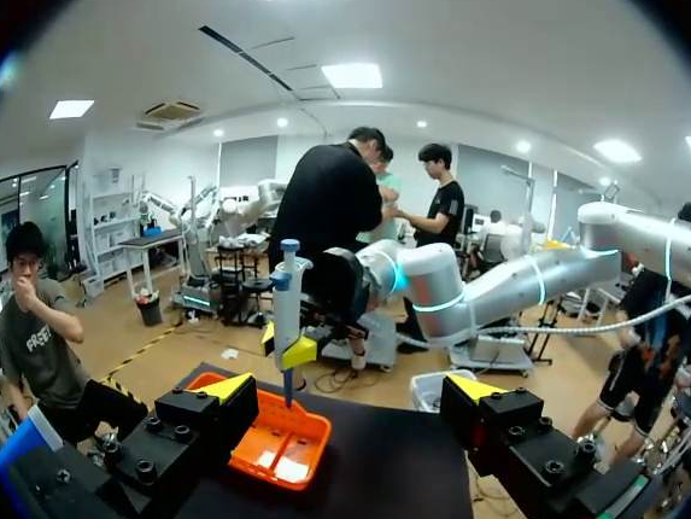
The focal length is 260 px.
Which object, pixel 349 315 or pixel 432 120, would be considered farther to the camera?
pixel 432 120

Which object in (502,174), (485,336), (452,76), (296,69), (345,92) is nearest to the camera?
(485,336)

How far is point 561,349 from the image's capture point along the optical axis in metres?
1.96

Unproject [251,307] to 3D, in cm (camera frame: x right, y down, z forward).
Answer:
(-101.2, 49.8, 258.7)

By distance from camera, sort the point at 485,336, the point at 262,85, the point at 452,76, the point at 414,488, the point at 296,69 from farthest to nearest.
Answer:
the point at 262,85 > the point at 296,69 > the point at 452,76 > the point at 485,336 > the point at 414,488

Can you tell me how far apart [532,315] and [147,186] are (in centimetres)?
678.5

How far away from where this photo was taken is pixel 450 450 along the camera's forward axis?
379 mm

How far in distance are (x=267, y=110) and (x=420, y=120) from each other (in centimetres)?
230.4

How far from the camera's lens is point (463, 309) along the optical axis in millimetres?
395

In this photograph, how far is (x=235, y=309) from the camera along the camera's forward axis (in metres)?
2.40

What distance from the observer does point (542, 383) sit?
1485mm

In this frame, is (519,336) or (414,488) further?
(519,336)

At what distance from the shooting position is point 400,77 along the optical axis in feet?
7.42

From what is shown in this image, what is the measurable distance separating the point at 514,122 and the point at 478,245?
2262mm

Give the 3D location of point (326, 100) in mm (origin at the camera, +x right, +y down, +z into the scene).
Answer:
(-267, -2222, 3070)

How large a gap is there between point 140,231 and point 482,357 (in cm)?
551.2

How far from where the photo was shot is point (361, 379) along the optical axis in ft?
5.45

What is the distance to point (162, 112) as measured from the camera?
100.94 inches

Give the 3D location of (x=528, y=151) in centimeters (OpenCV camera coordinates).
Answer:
(327.9, -205.3, 346.1)

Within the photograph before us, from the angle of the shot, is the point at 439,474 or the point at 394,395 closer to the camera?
the point at 439,474

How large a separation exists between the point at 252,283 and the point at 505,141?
437.2 centimetres

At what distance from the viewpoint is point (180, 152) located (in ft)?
14.33

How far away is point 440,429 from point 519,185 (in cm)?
542.3
